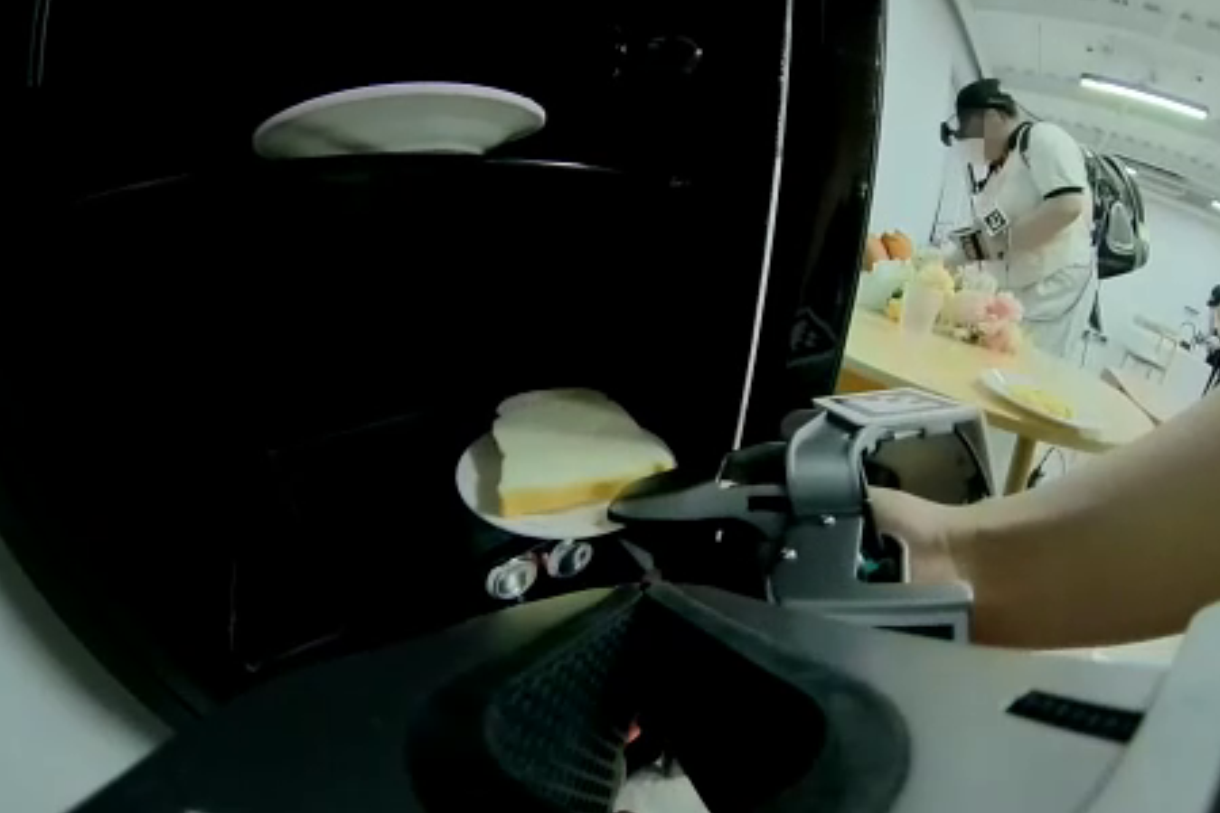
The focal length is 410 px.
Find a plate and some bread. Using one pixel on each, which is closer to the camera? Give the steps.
Plate: at (402, 117), depth ≈ 11.6 cm
Bread: at (570, 451), depth ≈ 26.7 cm
Comparison: 11.6 < 26.7
Closer: plate
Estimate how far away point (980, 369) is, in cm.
44.8
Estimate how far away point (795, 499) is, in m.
0.15
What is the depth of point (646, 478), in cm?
23.7
